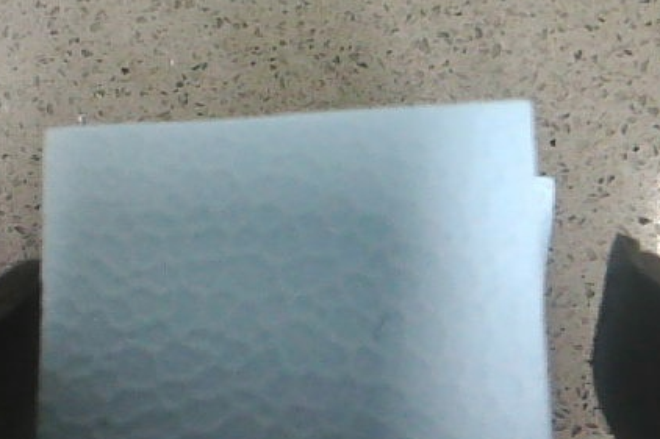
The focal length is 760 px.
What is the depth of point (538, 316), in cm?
8.1
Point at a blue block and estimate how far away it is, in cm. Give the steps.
Pixel: (294, 342)
Edge pixels: (44, 319), (543, 319)
Apparent size = 543 − 44 = 499 px
True size ≈ 5.6 cm
Depth = focal length × true size / apparent size = 760 × 5.6 / 499 = 8.5 cm
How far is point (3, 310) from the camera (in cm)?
8.6
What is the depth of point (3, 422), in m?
0.09
